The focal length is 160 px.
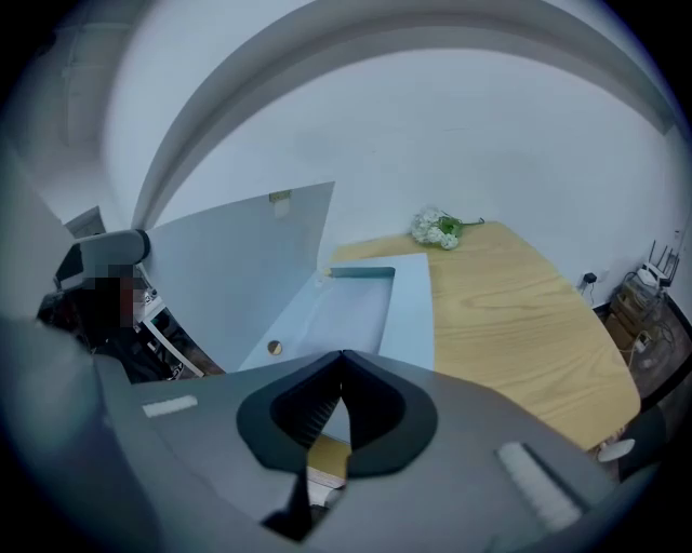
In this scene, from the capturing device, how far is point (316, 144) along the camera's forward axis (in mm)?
468

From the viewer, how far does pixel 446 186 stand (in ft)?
1.459

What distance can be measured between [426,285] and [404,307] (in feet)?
0.189

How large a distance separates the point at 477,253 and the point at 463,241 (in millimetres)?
75

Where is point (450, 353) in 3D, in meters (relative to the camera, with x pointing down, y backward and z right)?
(0.114, -0.194, 0.150)

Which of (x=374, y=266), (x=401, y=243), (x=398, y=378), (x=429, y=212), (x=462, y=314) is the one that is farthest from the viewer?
(x=401, y=243)

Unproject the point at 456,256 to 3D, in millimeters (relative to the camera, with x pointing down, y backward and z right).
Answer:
(-42, -363, 283)

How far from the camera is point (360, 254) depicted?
0.543 m

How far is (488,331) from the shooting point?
0.193m

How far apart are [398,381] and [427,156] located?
0.589m

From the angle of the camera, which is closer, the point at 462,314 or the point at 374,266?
the point at 462,314

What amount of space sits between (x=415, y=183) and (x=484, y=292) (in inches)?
15.53

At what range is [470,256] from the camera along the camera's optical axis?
0.344 metres

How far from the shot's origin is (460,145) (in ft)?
1.195

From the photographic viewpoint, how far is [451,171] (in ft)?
1.361

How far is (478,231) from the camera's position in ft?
1.376

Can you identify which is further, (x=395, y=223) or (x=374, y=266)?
(x=395, y=223)
